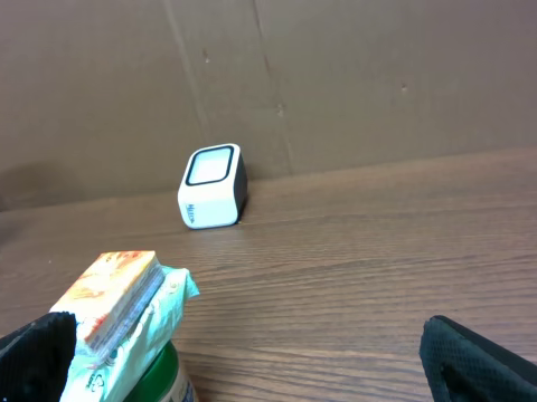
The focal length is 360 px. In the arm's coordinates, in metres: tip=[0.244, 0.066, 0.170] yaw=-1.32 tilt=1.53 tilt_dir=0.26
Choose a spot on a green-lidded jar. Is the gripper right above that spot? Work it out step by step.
Green-lidded jar: at (165, 385)
Where the gripper would land: below the picture
Error right in the picture ≈ -0.088 m
Error up in the picture ≈ 0.083 m
Picture right, in the arm's axes = (cos(yaw), sin(yaw)) = (cos(-1.32), sin(-1.32)) = (0.248, -0.969)
Picture up, in the arm's axes = (-sin(yaw), cos(yaw)) = (0.969, 0.248)
Move = error right × picture right + error up × picture up = -0.088 × (0.248, -0.969) + 0.083 × (0.969, 0.248) = (0.059, 0.106) m
Target = tip + move = (0.244, 0.066) + (0.059, 0.106) = (0.303, 0.172) m
Length of the move = √(0.059² + 0.106²) = 0.121 m
Lined up (within 0.02 m)? 0.121 ≥ 0.02, so no
